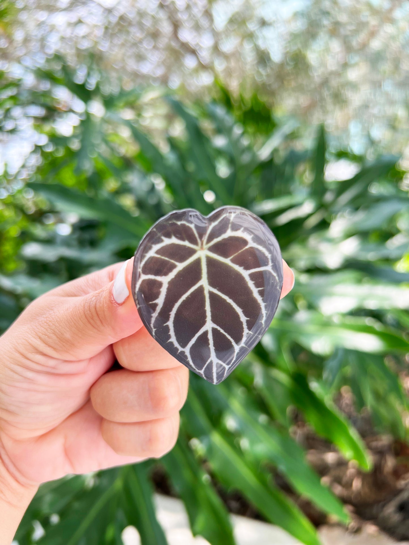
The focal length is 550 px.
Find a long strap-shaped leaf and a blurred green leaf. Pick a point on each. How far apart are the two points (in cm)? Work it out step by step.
Long strap-shaped leaf: pixel (284, 458), depth ~ 73.9 cm
Blurred green leaf: pixel (90, 207), depth ~ 83.7 cm
Gap across the image ~ 44.5 cm
Depth gap = 83.7 - 73.9 = 9.8 cm
Straight-line distance = sqrt(gap across the image**2 + depth gap**2) = sqrt(44.5**2 + 9.8**2) = 45.6 cm
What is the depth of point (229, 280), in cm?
35.2
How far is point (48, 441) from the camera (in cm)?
52.8
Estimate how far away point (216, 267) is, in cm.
34.8
